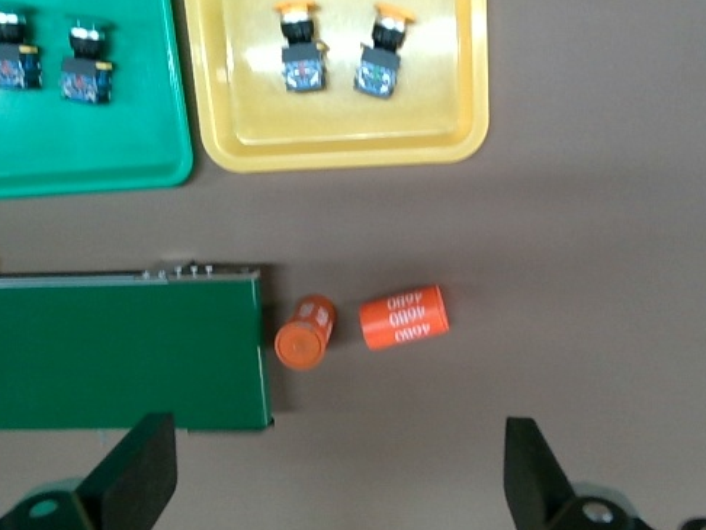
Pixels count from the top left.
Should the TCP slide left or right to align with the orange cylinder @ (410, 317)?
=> right
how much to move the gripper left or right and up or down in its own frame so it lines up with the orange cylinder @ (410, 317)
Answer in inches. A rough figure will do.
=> right by 2 inches, then down by 3 inches
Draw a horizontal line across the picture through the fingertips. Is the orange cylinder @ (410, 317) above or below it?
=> above
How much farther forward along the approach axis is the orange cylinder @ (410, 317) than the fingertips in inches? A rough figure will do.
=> 14 inches
